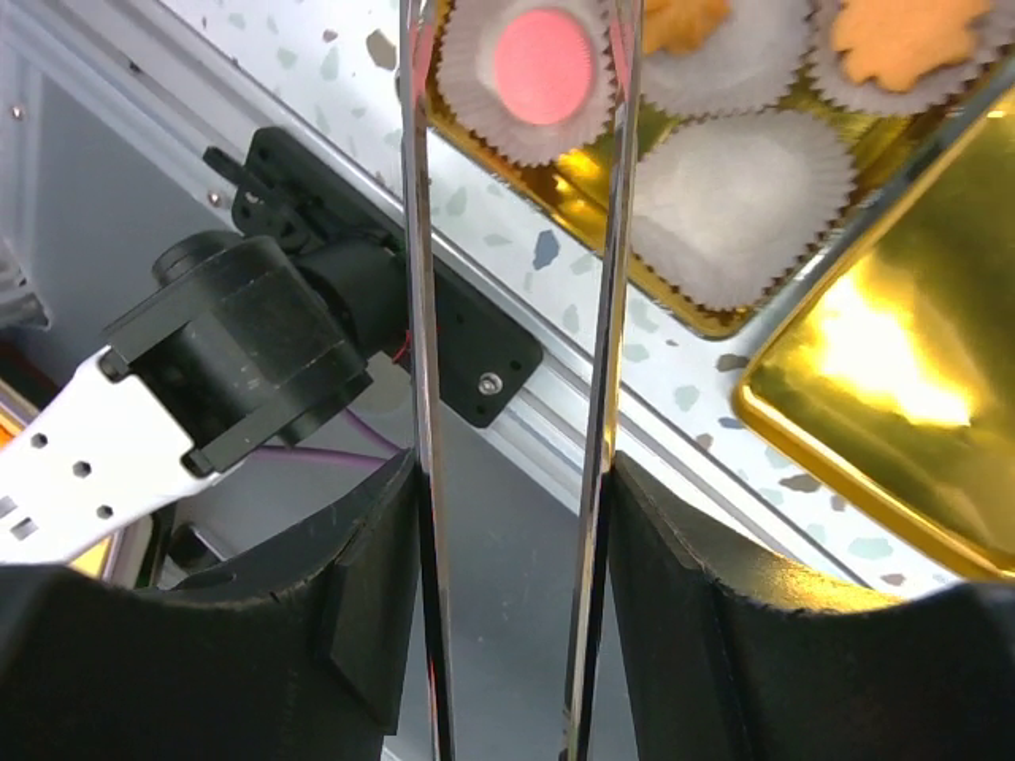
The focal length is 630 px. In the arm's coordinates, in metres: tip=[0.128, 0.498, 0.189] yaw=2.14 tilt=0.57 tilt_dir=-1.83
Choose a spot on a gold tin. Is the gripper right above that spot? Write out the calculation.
Gold tin: pixel (882, 387)
Where the gripper would land: (644, 302)
Error right in the picture ≈ 0.101 m
Error up in the picture ≈ -0.039 m
Picture right, in the arm's axes = (cos(yaw), sin(yaw)) = (cos(2.14), sin(2.14)) = (-0.539, 0.842)
Picture up, in the arm's axes = (-sin(yaw), cos(yaw)) = (-0.842, -0.539)
Move = error right × picture right + error up × picture up = 0.101 × (-0.539, 0.842) + (-0.039) × (-0.842, -0.539) = (-0.022, 0.106) m
Goal = tip + move = (0.128, 0.498) + (-0.022, 0.106) = (0.106, 0.604) m
Length of the move = √((-0.022)² + 0.106²) = 0.108 m
Lined up (within 0.02 m)? 0.108 ≥ 0.02, so no
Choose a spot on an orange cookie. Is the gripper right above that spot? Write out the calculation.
Orange cookie: pixel (890, 40)
Where the gripper would land: (644, 302)
Error right in the picture ≈ 0.069 m
Error up in the picture ≈ 0.096 m
Picture right, in the arm's axes = (cos(yaw), sin(yaw)) = (cos(2.14), sin(2.14)) = (-0.539, 0.842)
Picture up, in the arm's axes = (-sin(yaw), cos(yaw)) = (-0.842, -0.539)
Move = error right × picture right + error up × picture up = 0.069 × (-0.539, 0.842) + 0.096 × (-0.842, -0.539) = (-0.118, 0.006) m
Goal = tip + move = (0.128, 0.498) + (-0.118, 0.006) = (0.010, 0.504) m
Length of the move = √((-0.118)² + 0.006²) = 0.118 m
Lined up (within 0.02 m)? 0.118 ≥ 0.02, so no
